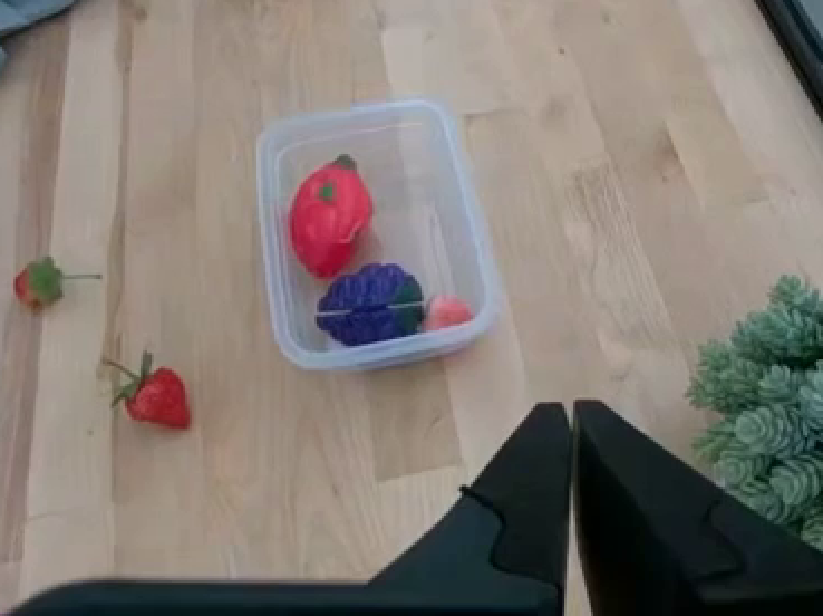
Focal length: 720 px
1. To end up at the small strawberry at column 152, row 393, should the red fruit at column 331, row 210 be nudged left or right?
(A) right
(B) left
B
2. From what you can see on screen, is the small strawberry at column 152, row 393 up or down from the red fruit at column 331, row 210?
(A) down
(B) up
A
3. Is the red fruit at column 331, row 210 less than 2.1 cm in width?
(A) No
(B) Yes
A
